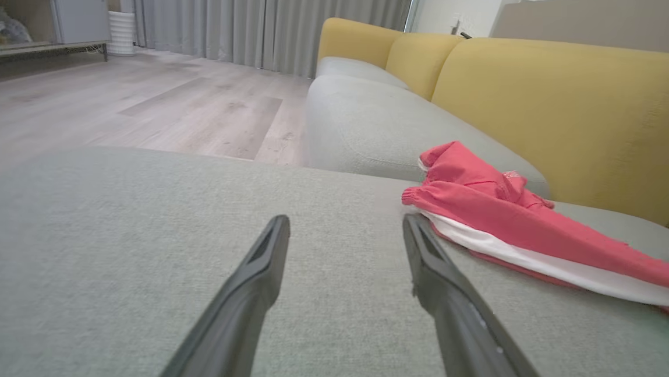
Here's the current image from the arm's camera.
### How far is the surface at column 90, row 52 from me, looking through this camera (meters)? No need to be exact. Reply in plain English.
I'd say 2.5 m.

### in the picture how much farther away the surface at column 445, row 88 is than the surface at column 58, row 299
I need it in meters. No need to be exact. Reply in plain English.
Looks like 1.3 m.

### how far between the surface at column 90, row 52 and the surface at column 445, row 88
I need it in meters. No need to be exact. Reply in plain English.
About 3.0 m.

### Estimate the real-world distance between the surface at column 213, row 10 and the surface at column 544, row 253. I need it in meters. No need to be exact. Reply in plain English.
approx 3.9 m

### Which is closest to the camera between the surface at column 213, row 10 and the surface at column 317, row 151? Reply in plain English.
That would be the surface at column 317, row 151.

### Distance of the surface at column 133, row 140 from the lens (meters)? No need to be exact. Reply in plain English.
Close to 1.2 m.

